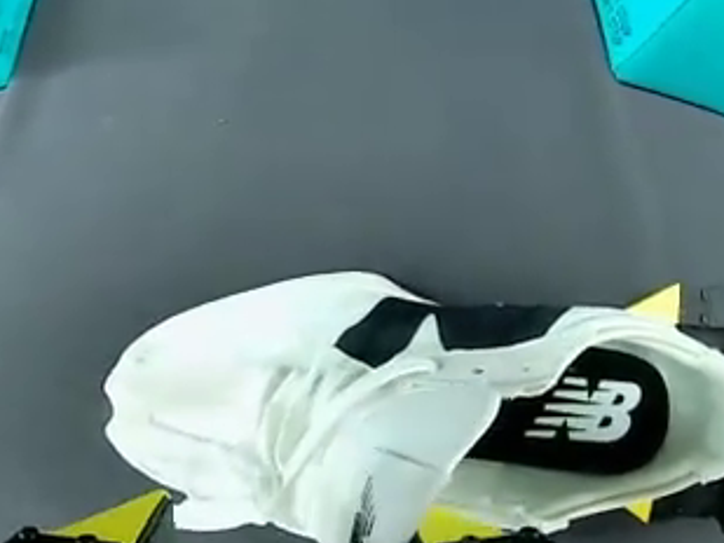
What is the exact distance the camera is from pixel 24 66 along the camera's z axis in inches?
10.27

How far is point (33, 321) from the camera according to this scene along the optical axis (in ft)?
0.81

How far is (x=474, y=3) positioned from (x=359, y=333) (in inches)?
8.63

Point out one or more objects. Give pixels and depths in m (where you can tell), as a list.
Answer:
- tongue (369, 530)
- black insole (577, 415): 0.212 m

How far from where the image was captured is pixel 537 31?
0.892 ft

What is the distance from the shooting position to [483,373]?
161mm

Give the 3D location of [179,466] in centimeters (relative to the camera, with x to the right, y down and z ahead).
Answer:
(-7.4, 8.1, 18.4)

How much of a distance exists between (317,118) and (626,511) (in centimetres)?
29.4

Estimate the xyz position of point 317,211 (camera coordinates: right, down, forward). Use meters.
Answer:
(-0.023, -0.031, 0.257)

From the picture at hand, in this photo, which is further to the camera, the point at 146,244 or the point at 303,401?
the point at 146,244

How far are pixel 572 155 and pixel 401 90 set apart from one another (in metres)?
0.10

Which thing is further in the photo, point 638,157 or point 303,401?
point 638,157

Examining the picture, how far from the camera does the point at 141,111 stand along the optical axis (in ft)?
0.85

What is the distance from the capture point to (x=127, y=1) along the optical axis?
10.50 inches

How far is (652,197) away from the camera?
0.866 ft

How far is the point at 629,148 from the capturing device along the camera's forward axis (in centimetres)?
26.6

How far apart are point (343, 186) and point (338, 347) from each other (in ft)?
0.33

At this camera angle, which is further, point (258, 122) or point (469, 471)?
point (258, 122)
